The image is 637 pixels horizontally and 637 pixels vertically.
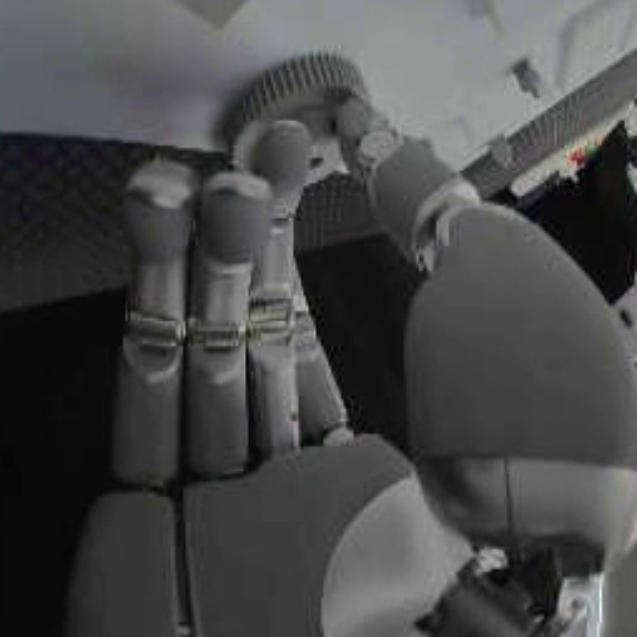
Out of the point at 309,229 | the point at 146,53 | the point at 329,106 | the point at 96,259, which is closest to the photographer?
the point at 146,53

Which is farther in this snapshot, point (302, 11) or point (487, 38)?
point (487, 38)

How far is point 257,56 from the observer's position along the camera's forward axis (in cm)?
9.5

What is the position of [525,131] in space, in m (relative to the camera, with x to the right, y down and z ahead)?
(0.243, -0.170, 0.321)

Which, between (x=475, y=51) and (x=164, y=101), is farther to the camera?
(x=475, y=51)

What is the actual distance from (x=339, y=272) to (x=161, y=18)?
90.6cm

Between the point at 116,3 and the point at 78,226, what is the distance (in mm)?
107

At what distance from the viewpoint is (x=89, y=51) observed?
66mm

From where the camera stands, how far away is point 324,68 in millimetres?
103

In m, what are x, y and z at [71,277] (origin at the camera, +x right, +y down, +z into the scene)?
(-0.151, -0.014, 0.176)

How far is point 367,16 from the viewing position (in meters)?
0.093

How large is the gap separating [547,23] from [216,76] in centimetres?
17.1

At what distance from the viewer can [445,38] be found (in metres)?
0.116

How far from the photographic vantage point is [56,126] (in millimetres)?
82

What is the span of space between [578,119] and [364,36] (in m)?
0.481

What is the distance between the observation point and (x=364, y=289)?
3.346 feet

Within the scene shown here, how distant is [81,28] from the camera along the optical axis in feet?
0.196

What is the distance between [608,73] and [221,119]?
40.7 cm

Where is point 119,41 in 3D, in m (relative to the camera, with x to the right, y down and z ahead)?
(-0.055, -0.056, 0.069)

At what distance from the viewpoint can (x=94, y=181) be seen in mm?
119

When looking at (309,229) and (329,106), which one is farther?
(309,229)

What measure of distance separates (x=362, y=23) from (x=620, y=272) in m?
2.910

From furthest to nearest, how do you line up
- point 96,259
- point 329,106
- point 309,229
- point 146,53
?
1. point 309,229
2. point 96,259
3. point 329,106
4. point 146,53
